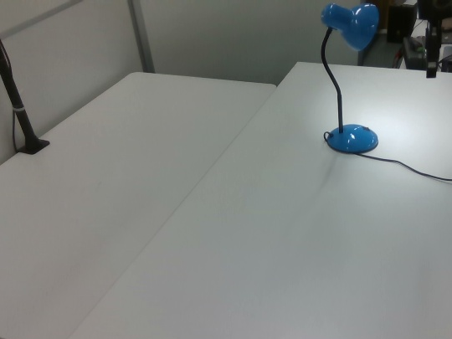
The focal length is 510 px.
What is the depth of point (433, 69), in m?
1.138
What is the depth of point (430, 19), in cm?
109.7
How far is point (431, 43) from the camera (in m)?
1.098
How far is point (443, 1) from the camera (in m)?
1.079
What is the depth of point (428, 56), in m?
1.112
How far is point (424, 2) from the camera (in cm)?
109.2
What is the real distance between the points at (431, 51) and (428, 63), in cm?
6.1
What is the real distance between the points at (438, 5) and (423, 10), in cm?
3.0
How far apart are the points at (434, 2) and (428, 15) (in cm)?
2.7
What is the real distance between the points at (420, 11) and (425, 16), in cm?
1.7
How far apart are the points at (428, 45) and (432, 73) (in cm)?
7.1
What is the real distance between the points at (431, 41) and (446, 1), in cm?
8.8
